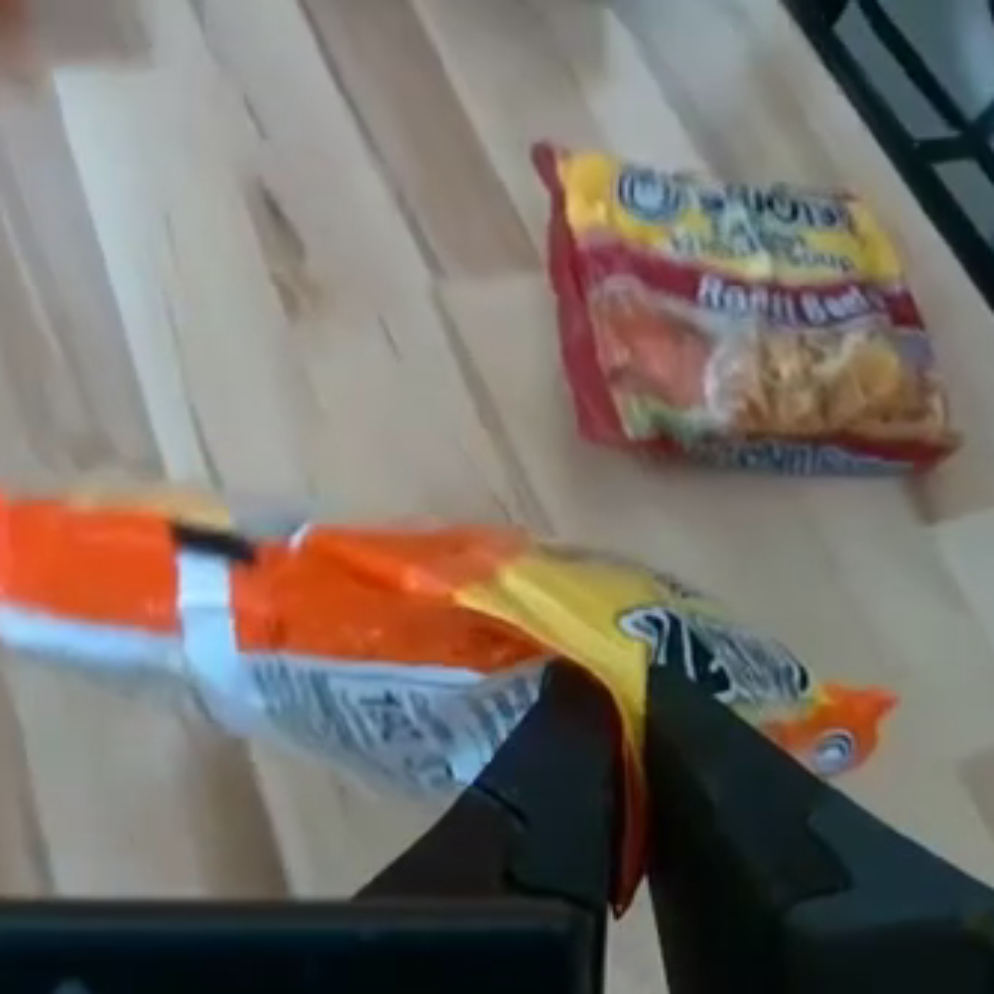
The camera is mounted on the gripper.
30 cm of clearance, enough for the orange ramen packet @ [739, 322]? yes
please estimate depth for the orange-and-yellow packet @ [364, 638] approx. 11.3 cm
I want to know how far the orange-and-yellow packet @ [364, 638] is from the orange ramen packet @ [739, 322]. approx. 20.5 cm
